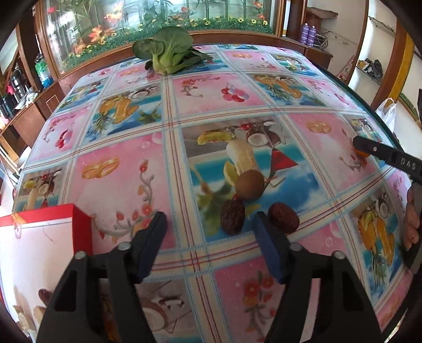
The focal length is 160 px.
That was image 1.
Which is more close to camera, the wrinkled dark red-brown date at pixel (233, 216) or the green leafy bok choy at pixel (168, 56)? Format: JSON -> {"answer": "wrinkled dark red-brown date"}
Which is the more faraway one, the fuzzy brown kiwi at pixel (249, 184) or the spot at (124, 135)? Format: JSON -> {"answer": "spot at (124, 135)"}
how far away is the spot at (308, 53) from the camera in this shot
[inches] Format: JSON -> {"answer_in": 34.8}
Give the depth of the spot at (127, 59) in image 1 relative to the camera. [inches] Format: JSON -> {"answer_in": 14.7}
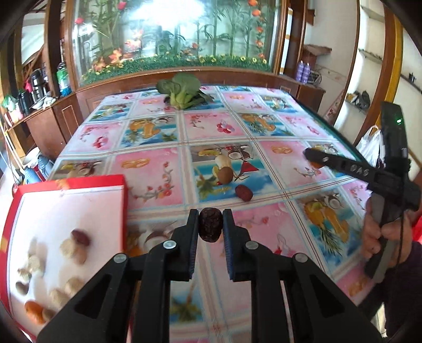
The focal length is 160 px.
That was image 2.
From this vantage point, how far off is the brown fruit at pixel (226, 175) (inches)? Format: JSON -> {"answer_in": 9.0}
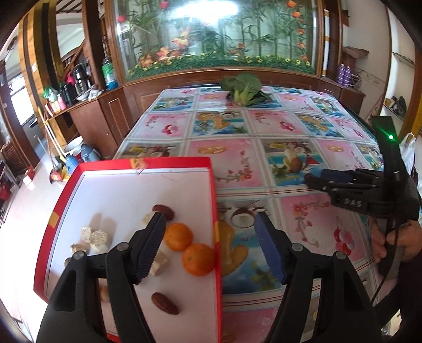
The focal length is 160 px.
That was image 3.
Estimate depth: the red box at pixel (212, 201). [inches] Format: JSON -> {"answer_in": 8.1}
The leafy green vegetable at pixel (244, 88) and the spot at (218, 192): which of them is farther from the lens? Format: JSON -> {"answer": "leafy green vegetable at pixel (244, 88)"}
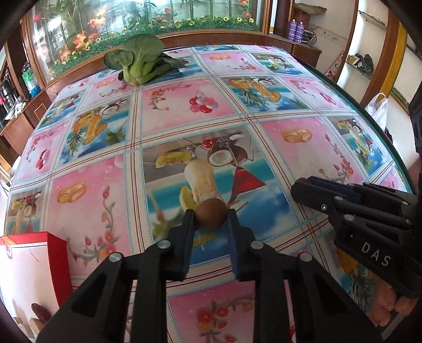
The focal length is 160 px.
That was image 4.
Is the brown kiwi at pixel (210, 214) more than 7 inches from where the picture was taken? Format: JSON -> {"answer": false}
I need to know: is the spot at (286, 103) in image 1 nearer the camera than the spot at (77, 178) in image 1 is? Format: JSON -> {"answer": false}
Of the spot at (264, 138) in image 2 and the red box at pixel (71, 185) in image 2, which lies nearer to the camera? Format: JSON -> {"answer": "red box at pixel (71, 185) in image 2"}
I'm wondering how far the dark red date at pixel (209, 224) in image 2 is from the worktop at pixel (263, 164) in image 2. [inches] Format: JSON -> {"answer_in": 8.1}
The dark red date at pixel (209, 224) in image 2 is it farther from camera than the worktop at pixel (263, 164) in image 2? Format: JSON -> {"answer": false}
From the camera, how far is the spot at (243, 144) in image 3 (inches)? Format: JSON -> {"answer_in": 12.2}
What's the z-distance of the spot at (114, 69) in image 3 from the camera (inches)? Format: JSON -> {"answer_in": 38.6}
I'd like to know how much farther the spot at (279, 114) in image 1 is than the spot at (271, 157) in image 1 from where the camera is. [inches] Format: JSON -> {"answer_in": 1.6}
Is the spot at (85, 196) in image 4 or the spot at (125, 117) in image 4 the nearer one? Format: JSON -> {"answer": "spot at (85, 196) in image 4"}
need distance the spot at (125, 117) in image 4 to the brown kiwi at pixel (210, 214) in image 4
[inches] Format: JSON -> {"answer_in": 7.4}
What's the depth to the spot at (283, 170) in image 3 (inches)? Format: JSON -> {"answer_in": 10.1}
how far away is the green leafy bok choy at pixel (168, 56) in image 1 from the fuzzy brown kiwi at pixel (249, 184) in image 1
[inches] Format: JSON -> {"answer_in": 11.0}
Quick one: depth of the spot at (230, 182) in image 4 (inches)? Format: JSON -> {"answer_in": 5.8}
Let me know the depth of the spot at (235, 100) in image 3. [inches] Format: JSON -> {"answer_in": 17.3}
